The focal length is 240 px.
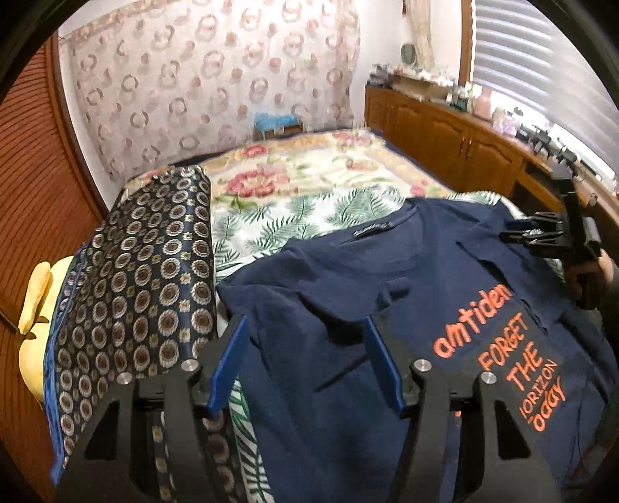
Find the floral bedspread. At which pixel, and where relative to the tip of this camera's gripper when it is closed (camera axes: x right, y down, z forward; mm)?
(310, 186), offset (12, -301, 740)

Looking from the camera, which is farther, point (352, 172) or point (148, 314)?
point (352, 172)

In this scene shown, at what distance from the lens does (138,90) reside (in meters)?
1.052

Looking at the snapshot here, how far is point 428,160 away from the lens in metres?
1.459

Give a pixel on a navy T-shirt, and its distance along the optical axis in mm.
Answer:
(348,310), 214 mm

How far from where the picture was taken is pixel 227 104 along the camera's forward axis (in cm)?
144.9

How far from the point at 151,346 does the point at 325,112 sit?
2070mm

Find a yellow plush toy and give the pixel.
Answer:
(35,306)

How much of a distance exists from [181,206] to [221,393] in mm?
170

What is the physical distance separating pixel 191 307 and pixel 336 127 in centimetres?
211.5

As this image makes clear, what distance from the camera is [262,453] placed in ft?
0.417

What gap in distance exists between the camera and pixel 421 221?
29.0cm

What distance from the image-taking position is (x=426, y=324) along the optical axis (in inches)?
7.69

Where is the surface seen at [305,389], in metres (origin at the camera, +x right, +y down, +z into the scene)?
(-0.001, 0.100, 0.161)

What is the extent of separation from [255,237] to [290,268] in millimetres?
309

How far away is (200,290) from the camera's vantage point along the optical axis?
5.80 inches

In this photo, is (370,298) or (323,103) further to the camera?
(323,103)

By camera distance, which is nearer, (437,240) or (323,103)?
(437,240)

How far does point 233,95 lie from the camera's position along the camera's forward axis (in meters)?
1.418

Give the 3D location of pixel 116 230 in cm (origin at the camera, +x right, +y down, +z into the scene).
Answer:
(-18.2, -2.6, 17.3)

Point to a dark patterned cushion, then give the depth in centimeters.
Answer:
(147, 286), 13.8 centimeters
